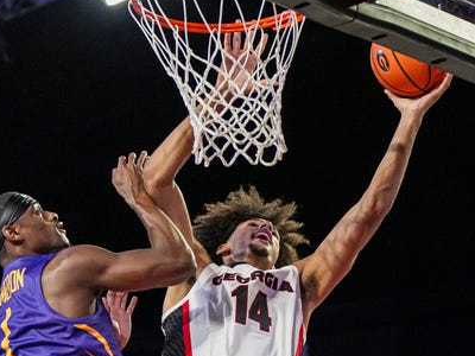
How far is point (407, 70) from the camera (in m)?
4.45
